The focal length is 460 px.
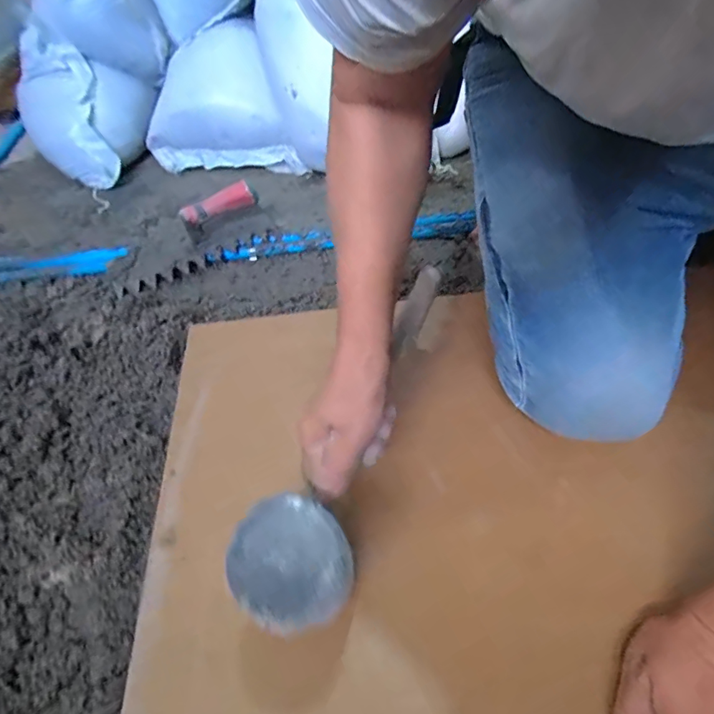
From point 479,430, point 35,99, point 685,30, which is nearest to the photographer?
point 685,30

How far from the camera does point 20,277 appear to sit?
2.497ft

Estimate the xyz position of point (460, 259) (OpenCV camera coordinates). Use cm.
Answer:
(16.6, -15.6, 73.4)

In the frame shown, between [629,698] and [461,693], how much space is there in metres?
0.112

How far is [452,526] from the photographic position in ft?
1.339

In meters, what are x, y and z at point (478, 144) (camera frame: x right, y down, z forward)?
(0.120, -0.210, 0.454)

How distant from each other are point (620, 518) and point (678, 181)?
0.960ft

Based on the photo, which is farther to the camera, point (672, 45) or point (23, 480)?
point (23, 480)

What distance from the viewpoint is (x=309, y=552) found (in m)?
0.285

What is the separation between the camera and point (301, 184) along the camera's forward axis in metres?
0.917

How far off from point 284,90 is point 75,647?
2.745 ft

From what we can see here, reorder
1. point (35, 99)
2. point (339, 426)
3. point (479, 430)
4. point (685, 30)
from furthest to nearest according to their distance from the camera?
point (35, 99)
point (479, 430)
point (339, 426)
point (685, 30)

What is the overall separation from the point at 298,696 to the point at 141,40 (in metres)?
1.038

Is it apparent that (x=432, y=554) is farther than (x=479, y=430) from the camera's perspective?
No

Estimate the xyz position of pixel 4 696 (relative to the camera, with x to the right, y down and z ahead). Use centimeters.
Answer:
(-27.4, 26.4, 35.7)

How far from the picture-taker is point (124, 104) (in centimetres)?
89.8

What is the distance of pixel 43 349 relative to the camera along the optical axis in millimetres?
589

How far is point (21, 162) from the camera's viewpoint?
1.045 m

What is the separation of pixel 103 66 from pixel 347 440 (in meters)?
0.905

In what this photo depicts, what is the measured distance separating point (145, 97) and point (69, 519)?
845 millimetres

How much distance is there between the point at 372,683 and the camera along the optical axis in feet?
1.110

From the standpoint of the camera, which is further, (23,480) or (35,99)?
(35,99)

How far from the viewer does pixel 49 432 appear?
503 mm
